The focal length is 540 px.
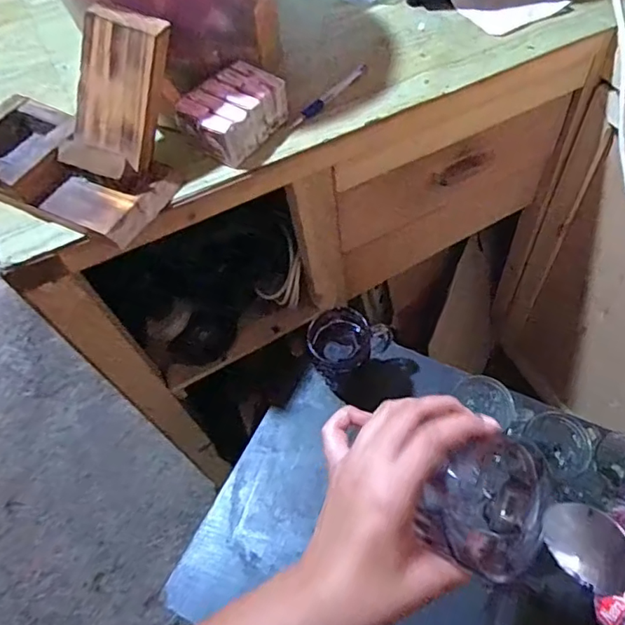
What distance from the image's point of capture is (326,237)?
720 millimetres

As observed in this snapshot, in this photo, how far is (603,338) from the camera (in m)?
1.00

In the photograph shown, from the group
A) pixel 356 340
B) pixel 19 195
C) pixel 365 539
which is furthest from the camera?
pixel 356 340

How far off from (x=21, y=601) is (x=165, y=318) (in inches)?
39.52

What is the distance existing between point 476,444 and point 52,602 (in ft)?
4.74

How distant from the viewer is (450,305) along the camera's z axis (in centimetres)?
103.0

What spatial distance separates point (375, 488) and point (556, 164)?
75.8cm

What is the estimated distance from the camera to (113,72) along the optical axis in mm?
516

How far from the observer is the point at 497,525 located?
1.089ft

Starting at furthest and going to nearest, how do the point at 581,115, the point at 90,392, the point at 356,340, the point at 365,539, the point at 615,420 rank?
the point at 90,392 > the point at 615,420 > the point at 581,115 > the point at 356,340 > the point at 365,539

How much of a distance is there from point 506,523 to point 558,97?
2.077 feet

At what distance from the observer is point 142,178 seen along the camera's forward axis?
548mm

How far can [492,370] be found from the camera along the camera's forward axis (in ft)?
4.38

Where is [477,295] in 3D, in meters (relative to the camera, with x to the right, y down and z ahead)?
(0.375, -0.040, 1.164)

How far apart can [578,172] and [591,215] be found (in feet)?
0.30

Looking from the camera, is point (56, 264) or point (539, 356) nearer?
point (56, 264)

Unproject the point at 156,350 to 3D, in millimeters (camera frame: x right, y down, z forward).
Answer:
(-225, 53, 867)

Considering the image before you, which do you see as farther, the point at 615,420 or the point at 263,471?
the point at 615,420

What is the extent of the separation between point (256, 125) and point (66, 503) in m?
1.33

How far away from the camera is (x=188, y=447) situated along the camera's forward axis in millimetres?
992

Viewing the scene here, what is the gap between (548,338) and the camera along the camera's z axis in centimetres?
119.5

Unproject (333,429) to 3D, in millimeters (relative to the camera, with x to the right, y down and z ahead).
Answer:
(17, 76, 366)

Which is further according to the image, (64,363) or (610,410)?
(64,363)
